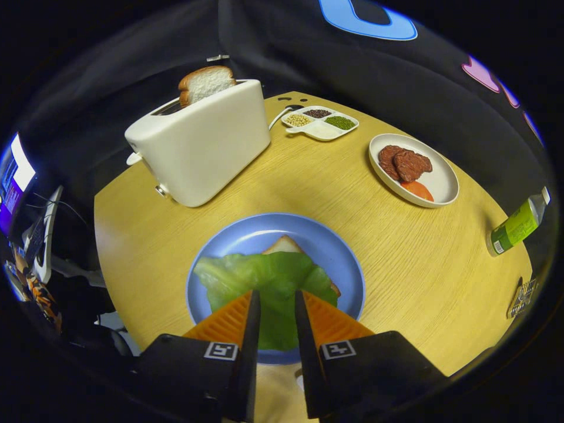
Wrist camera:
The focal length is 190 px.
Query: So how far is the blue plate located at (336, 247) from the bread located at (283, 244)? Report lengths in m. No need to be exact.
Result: 0.06 metres
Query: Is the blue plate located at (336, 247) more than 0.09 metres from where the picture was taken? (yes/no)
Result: Yes
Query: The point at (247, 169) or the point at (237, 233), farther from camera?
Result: The point at (247, 169)
